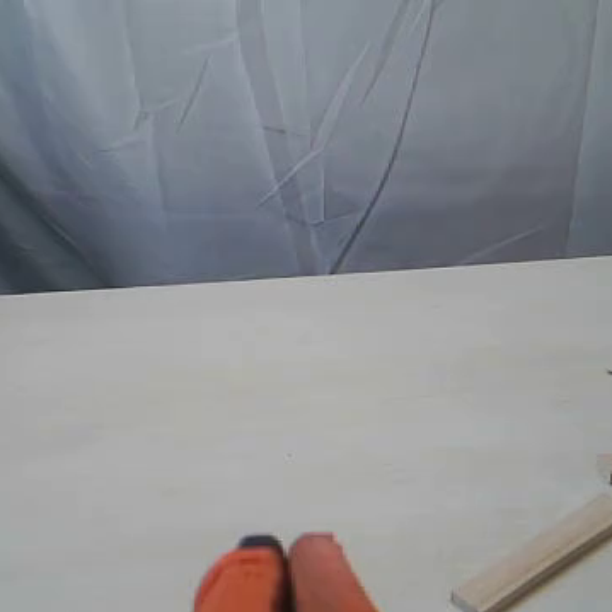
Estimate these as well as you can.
depth of the slanted stick: 38.7 cm
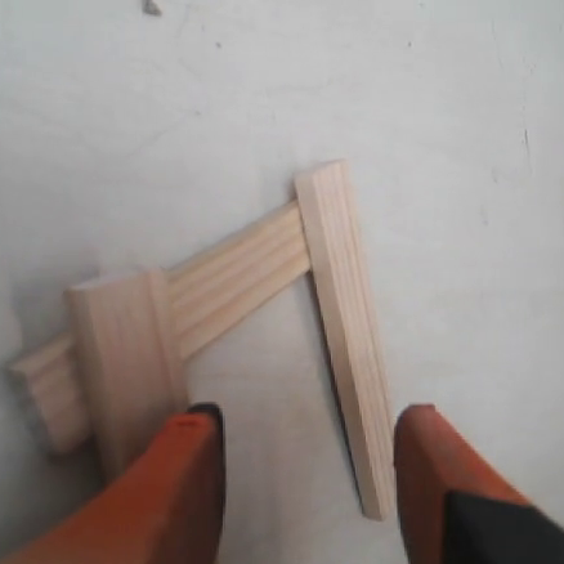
depth of the side stick located at (349,335): 18.7 cm
